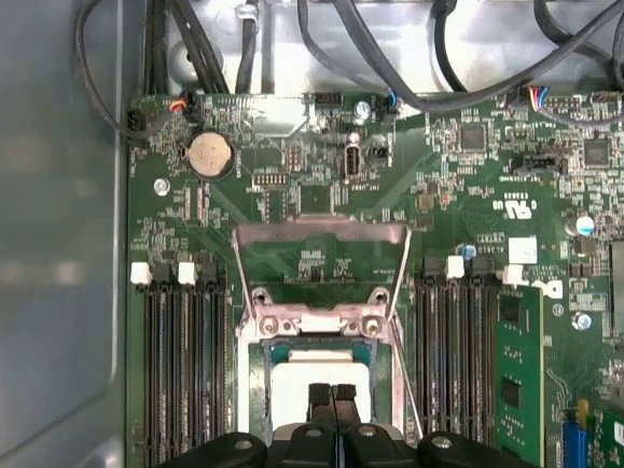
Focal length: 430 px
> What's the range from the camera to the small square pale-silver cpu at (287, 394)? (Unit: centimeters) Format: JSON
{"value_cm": 18.6}
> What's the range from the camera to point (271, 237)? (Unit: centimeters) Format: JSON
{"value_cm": 19.7}
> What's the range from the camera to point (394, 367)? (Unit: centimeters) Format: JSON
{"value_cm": 19.3}
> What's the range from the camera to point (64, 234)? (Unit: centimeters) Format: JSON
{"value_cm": 15.4}
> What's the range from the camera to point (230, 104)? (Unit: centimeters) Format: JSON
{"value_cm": 20.2}
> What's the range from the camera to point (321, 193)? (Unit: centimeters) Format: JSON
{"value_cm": 20.0}
